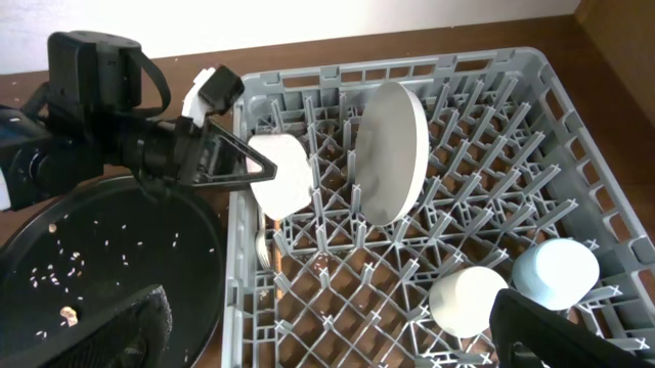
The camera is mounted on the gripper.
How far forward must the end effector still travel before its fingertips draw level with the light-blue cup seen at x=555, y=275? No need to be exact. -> Looks like 20 cm.
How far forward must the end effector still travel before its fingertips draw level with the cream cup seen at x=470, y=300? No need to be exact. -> Looks like 20 cm.
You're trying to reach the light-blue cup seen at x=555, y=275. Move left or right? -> Right, as far as I can tell.
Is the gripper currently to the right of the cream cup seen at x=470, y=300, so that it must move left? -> nope
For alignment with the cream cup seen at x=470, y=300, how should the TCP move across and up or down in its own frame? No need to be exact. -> Go 16 cm right and 19 cm down.
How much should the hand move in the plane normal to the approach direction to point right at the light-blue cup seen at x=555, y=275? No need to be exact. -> You'd move 24 cm right and 16 cm down.
